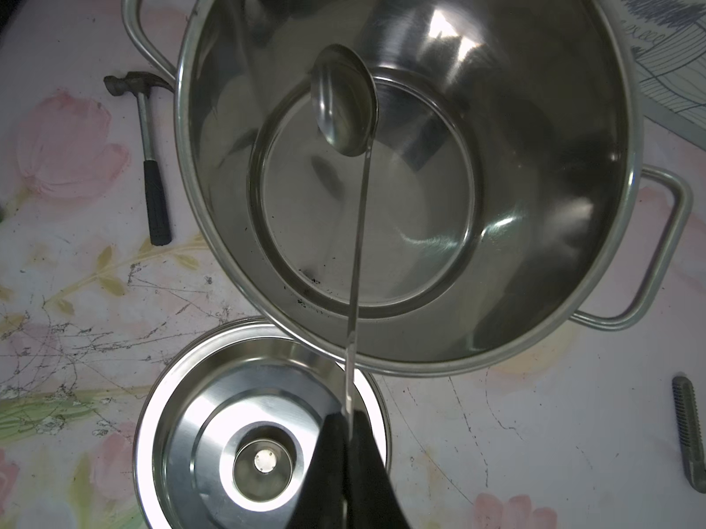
farther one between pixel 88,265 and pixel 566,388:
pixel 566,388
depth at pixel 459,213:
33.8 cm
depth separation pixel 138,464 to pixel 505,467:
5.0 cm
pixel 407,384 depth (from camera):
33.5 cm
measured depth of pixel 160,348:
30.6 cm
Euclidean pixel 160,348–pixel 407,384:
26.7 cm
